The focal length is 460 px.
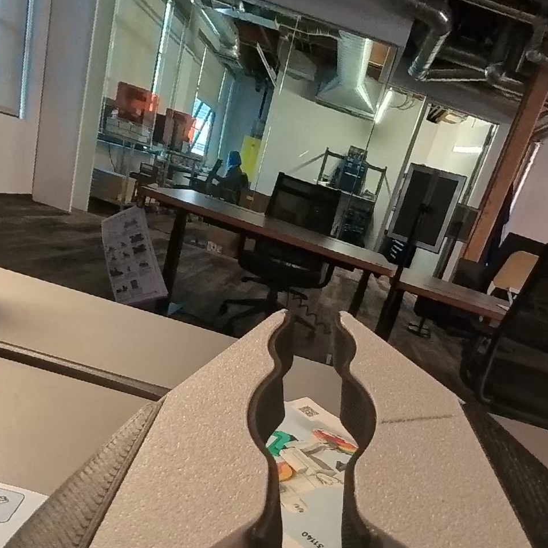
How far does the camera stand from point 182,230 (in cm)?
255.2

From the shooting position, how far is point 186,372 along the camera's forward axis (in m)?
0.368

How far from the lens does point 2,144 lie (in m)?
4.717

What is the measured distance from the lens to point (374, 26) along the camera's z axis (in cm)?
464.5

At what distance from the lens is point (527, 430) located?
1.423 ft

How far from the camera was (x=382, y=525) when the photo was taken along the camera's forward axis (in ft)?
0.207

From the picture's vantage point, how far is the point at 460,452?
2.98 inches

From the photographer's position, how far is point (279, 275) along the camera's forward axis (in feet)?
9.279

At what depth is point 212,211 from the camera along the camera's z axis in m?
2.194
